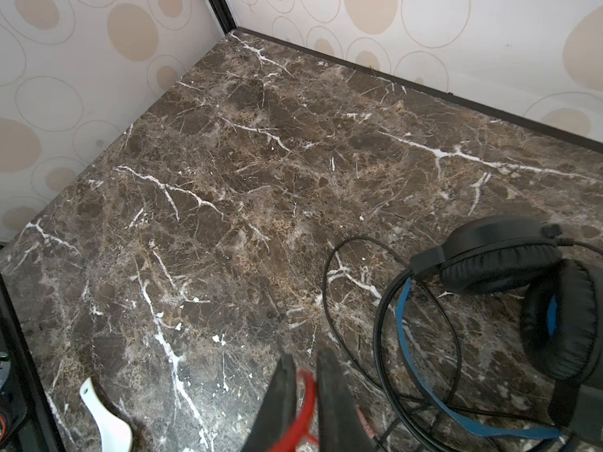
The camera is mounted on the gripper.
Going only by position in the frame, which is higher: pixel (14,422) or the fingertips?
The fingertips.
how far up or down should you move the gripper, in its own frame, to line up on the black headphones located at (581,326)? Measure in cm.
Down: 7.6 cm.
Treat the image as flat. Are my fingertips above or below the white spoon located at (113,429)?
Above.
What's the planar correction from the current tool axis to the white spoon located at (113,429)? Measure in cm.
Left: 23.7 cm, down: 29.0 cm.
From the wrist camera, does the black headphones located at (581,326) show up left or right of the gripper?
Right.
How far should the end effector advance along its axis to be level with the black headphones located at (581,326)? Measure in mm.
80 mm.
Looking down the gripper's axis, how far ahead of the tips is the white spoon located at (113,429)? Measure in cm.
12.5 cm.
